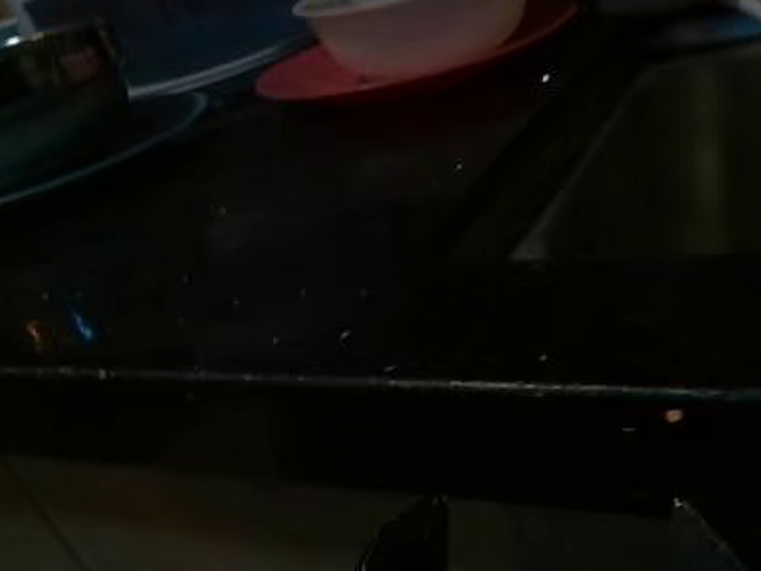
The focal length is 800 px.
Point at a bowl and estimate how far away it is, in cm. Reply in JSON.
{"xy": [419, 24], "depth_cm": 47.0}
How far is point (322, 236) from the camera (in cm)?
32.8
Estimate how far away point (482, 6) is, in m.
0.474
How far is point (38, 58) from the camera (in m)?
0.449
